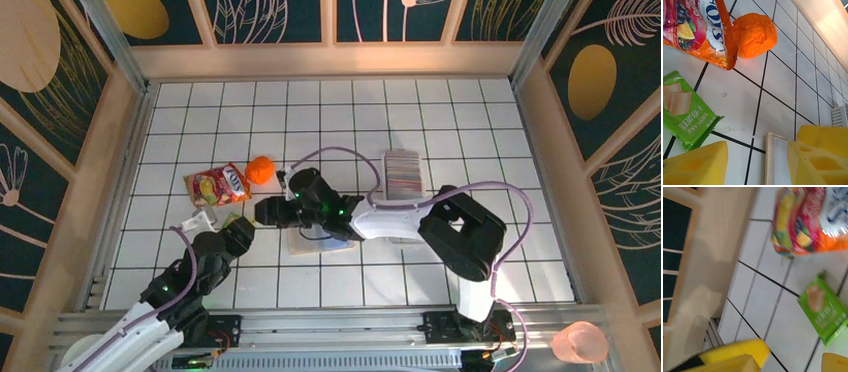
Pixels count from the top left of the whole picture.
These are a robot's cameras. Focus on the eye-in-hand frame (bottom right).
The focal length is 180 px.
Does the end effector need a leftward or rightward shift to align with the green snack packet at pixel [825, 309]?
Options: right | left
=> right
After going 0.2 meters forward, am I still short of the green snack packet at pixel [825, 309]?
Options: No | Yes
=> No
